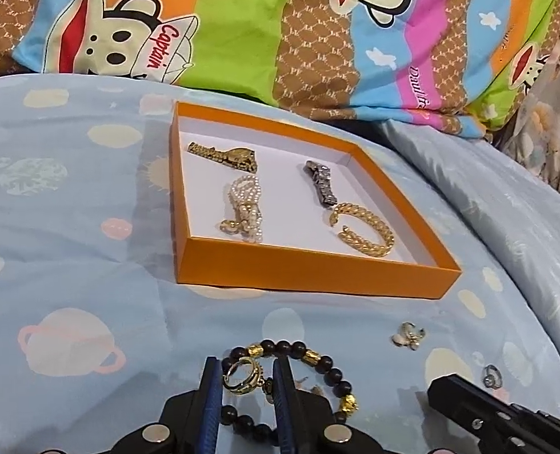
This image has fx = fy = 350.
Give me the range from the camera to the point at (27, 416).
approx. 3.7 in
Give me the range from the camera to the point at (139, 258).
approx. 7.2 in
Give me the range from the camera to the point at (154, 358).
approx. 5.5 in
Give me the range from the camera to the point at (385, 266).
approx. 8.3 in
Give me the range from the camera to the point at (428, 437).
approx. 6.1 in
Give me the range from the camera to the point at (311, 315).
approx. 7.7 in
